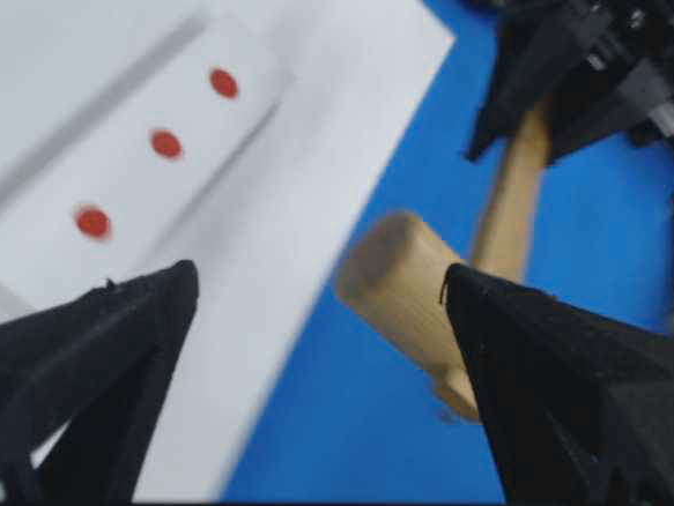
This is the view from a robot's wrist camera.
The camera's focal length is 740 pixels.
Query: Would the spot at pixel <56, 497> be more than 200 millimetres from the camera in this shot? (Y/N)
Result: N
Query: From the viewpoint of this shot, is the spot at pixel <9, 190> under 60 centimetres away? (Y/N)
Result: Y
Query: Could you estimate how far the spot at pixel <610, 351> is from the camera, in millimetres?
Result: 104 millimetres
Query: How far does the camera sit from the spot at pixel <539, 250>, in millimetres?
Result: 577 millimetres
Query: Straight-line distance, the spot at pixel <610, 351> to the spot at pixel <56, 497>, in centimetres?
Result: 9 centimetres
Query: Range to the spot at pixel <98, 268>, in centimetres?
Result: 33 centimetres
